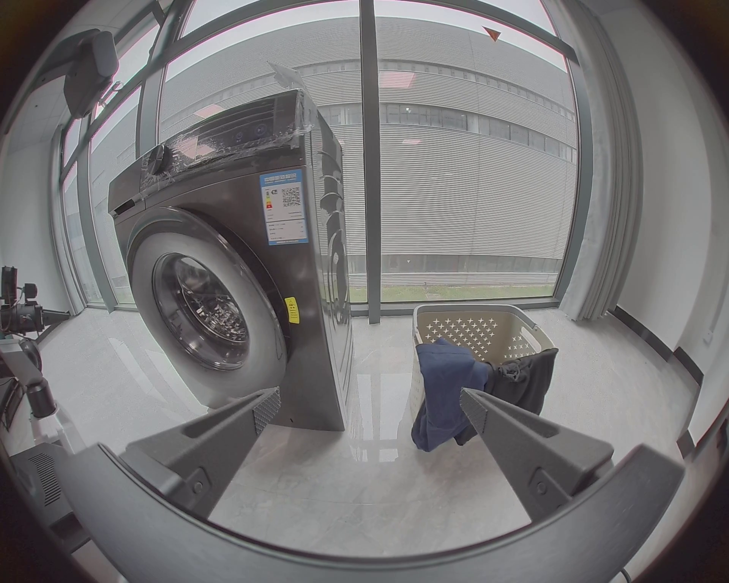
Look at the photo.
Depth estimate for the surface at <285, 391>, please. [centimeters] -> 45.8 centimeters
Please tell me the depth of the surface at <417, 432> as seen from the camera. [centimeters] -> 45.7 centimeters
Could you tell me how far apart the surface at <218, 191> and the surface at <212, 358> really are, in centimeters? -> 42.5 centimeters
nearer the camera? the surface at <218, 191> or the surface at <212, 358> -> the surface at <218, 191>
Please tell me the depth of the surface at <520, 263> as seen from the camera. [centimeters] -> 112.3 centimeters
